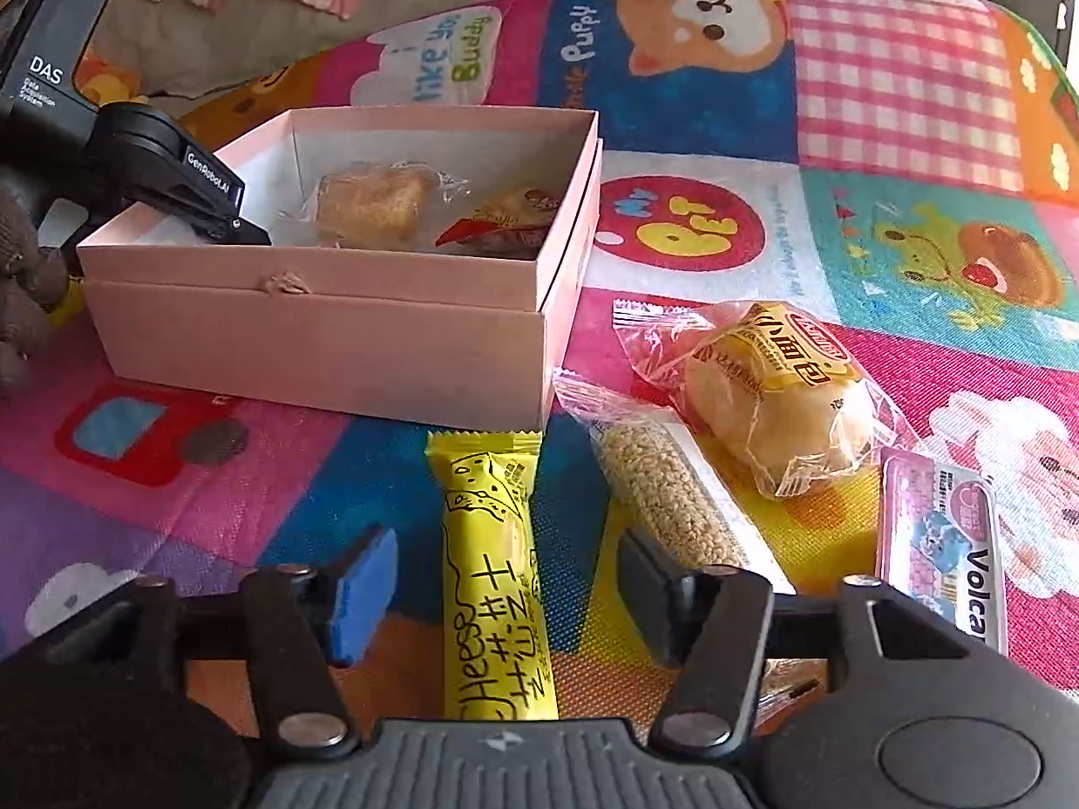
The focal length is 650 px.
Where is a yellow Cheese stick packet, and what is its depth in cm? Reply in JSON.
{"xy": [498, 671], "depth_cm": 11.7}
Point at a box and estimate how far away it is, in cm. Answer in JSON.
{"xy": [416, 336], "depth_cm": 21.1}
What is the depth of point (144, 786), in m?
0.04
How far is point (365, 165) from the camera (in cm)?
35.3
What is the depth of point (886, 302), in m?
0.31
